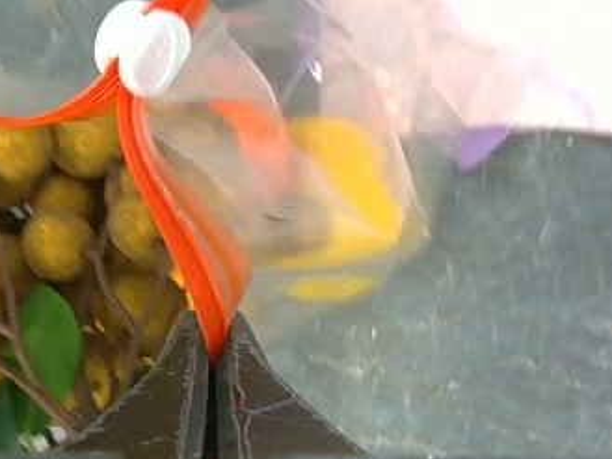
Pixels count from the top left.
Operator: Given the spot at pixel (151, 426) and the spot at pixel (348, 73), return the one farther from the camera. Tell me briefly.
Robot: The farther one is the spot at pixel (348, 73).
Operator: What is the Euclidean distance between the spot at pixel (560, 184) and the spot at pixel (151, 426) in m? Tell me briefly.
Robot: I get 0.374 m.
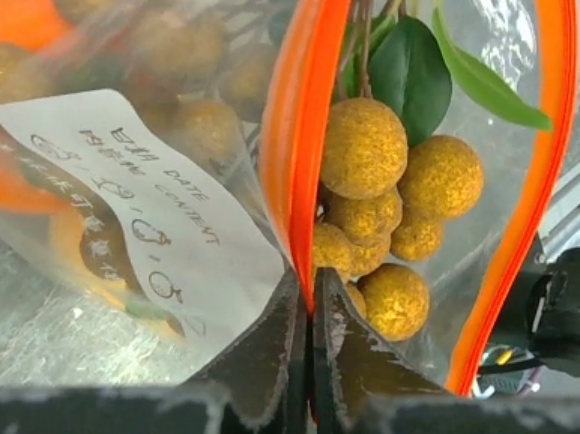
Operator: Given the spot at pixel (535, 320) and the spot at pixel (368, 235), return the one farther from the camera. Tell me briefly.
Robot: The farther one is the spot at pixel (535, 320).
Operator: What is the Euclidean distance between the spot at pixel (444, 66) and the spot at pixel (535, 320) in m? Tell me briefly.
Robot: I get 0.307 m.
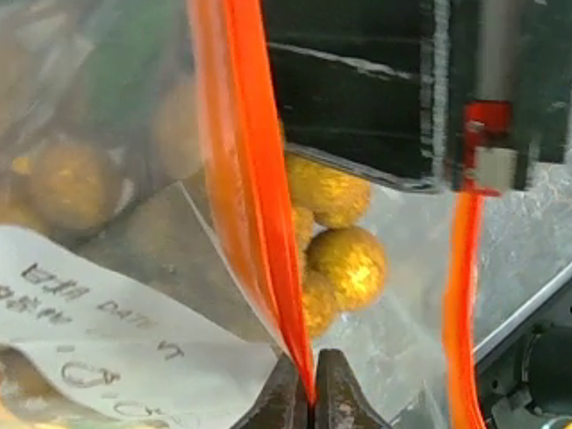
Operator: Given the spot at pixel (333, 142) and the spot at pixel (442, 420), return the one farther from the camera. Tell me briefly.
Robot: The farther one is the spot at pixel (442, 420).
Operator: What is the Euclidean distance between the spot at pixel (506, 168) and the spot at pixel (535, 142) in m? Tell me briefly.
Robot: I get 0.009 m.
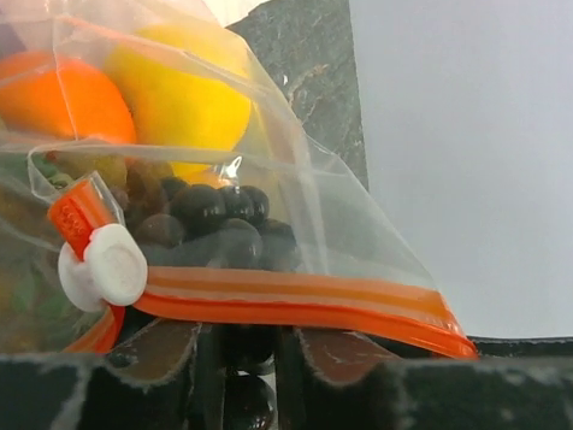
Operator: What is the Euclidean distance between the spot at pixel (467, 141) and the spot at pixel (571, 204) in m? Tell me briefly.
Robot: I get 0.139 m.
